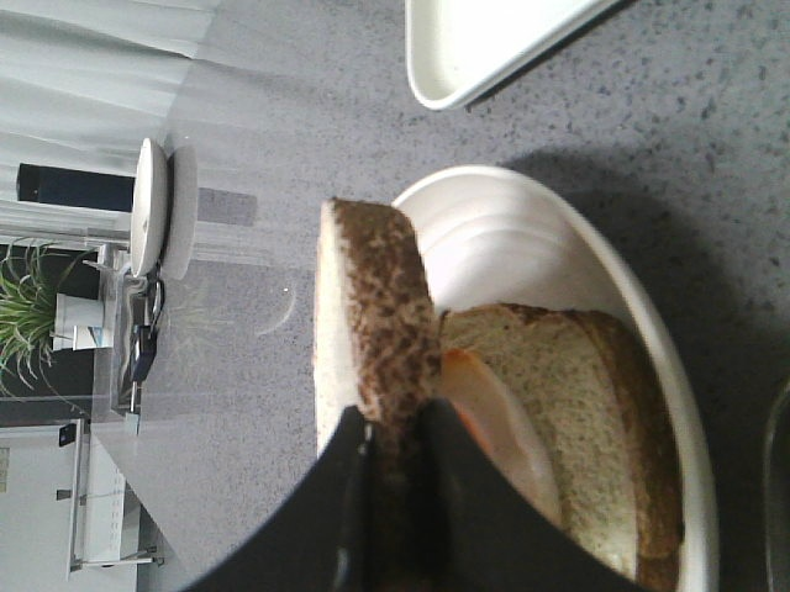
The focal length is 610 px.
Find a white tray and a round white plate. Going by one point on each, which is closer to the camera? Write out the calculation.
White tray: at (464, 43), depth ~ 23.6 cm
Round white plate: at (149, 239), depth ~ 89.5 cm
Comparison: 23.6 < 89.5
Closer: white tray
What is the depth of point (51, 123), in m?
1.051
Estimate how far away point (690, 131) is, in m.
0.150
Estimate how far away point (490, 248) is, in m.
0.199
